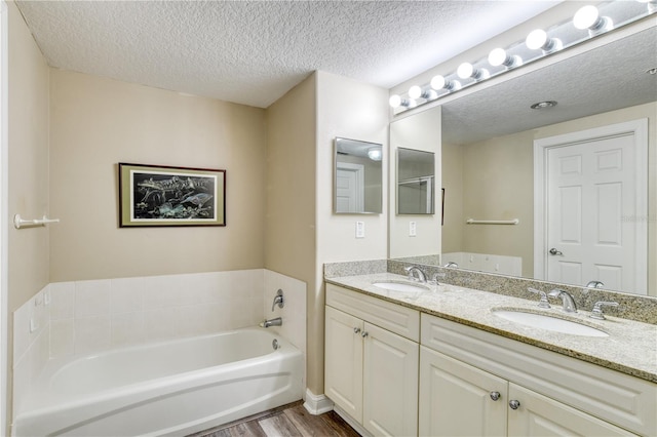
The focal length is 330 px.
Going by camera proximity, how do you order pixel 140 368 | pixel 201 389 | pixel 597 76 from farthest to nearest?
pixel 140 368, pixel 201 389, pixel 597 76

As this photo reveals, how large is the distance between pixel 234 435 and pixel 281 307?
945mm

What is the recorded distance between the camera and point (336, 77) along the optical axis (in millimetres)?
2328

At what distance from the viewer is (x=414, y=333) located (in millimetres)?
1626

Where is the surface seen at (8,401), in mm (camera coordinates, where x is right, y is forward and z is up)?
(-1514, 1553, -868)

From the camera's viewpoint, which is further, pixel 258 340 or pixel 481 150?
pixel 258 340

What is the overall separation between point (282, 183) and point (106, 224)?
4.37 ft

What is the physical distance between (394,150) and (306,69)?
883 millimetres

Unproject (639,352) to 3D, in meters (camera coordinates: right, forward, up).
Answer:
(0.98, 1.04, -0.42)

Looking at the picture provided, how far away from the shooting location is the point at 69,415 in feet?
5.58

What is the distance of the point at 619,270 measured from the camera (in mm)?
1445

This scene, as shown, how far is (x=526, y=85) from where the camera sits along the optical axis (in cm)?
178

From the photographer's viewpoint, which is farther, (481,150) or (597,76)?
(481,150)

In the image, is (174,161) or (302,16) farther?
(174,161)

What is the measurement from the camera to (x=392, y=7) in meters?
1.60

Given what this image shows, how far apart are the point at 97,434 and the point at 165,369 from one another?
745mm

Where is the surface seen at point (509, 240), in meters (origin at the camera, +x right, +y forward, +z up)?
(1.05, 1.89, -0.13)

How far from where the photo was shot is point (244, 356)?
282 centimetres

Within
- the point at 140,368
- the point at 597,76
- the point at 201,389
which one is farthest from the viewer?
the point at 140,368

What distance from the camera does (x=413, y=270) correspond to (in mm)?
2270

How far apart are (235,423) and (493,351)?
1713mm

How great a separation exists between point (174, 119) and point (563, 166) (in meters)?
2.67

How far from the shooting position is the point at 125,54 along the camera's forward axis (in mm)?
2049
